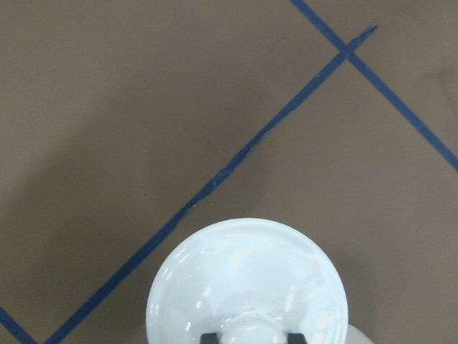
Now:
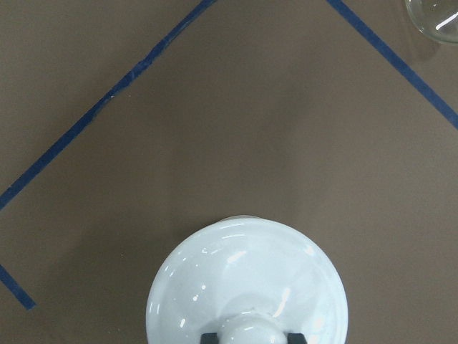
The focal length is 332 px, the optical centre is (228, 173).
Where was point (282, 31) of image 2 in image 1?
[359, 141]
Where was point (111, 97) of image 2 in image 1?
[193, 206]
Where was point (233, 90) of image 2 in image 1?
[315, 199]
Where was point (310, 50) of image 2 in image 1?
[385, 160]
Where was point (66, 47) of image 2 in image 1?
[145, 153]
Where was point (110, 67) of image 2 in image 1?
[191, 175]
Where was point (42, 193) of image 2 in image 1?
[122, 306]
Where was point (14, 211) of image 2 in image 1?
[91, 326]
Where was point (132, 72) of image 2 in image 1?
[213, 180]
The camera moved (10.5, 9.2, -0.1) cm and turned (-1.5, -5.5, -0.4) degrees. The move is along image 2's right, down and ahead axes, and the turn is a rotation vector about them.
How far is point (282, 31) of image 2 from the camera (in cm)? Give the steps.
In image 1: (359, 141)
Lens distortion: small
With the camera's turn undone = (359, 141) rotated by (1.5, 5.5, 0.4) degrees = (398, 132)
Shift in x = 398 − 282 = 116 px
Pixels from centre = 398 − 228 = 170 px
Depth = (focal length × move right − pixels from centre × move ahead) ÷ shift = (332 × 10.5 − 170 × (-0.1)) ÷ 116 = (3486 − (-17)) ÷ 116 = 3503 ÷ 116 = 30.2 cm
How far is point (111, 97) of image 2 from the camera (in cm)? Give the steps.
In image 1: (193, 206)
Lens distortion: small
With the camera's turn undone = (193, 206) rotated by (1.5, 5.5, 0.4) degrees = (225, 197)
Shift in x = 225 − 111 = 114 px
Pixels from centre = 225 − 228 = -3 px
Depth = (focal length × move right − pixels from centre × move ahead) ÷ shift = (332 × 10.5 − (-3) × (-0.1)) ÷ 114 = (3486 − 0.3) ÷ 114 = 3485.7 ÷ 114 = 30.6 cm
